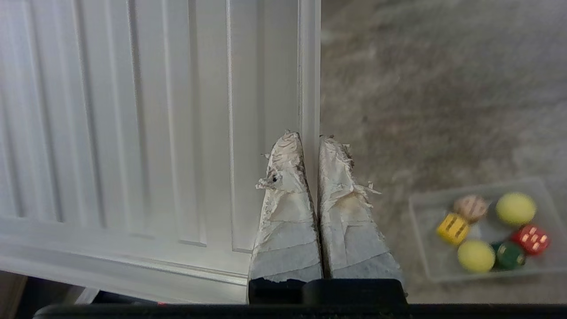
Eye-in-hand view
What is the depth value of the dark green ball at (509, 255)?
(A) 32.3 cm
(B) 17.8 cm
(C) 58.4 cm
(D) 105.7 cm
(C)

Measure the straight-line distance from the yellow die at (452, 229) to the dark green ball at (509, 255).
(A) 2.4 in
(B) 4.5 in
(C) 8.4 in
(B)

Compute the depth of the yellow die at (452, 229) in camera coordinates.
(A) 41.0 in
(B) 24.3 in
(B)

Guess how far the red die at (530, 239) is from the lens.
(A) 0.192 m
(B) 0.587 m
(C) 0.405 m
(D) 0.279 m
(B)

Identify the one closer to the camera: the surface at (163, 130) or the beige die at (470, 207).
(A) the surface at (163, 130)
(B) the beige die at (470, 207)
(A)

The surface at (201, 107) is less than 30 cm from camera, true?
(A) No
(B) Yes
(B)

